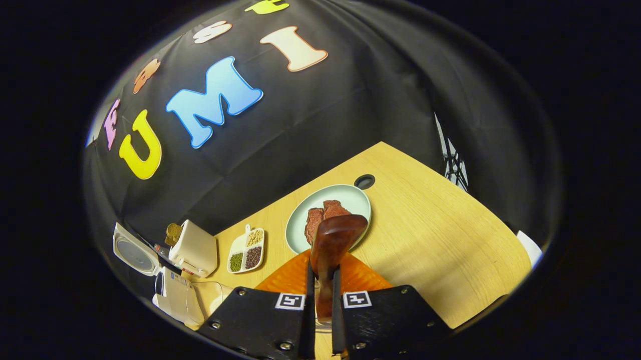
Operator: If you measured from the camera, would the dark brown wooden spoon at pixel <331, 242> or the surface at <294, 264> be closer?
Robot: The dark brown wooden spoon at pixel <331, 242>.
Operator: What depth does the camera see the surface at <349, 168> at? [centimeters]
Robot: About 44.0 centimeters.
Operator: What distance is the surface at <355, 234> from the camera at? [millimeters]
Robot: About 72 millimeters.
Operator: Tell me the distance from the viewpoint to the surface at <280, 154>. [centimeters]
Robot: About 54.6 centimeters.
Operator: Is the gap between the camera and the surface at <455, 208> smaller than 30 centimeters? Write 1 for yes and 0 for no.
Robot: 1
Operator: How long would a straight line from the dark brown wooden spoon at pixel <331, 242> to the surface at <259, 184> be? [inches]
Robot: About 22.0 inches.
